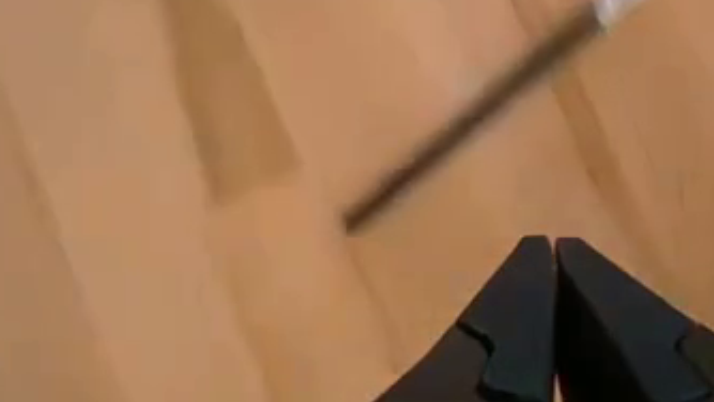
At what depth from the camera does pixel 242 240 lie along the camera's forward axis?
231mm

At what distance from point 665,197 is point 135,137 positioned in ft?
0.558

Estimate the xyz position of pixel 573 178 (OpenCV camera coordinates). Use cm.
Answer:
(6.8, -0.7, 20.8)

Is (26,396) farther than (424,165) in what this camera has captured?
Yes

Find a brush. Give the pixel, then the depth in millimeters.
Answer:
(505,90), 212 millimeters

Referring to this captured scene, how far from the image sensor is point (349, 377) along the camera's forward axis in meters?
0.224

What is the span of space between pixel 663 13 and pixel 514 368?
17.6 centimetres

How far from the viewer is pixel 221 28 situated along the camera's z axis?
232 millimetres

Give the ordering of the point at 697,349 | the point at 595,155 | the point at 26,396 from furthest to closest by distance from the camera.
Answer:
the point at 26,396
the point at 595,155
the point at 697,349

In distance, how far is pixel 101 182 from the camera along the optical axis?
241 millimetres

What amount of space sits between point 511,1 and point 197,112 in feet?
0.351

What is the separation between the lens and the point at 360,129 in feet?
0.731

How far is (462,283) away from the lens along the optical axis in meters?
0.216

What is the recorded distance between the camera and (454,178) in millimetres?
216

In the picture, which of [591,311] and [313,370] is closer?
[591,311]

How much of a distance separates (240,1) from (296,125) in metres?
0.045

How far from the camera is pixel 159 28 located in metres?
0.237

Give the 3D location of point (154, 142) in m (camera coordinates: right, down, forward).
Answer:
(-0.063, -0.019, 0.237)
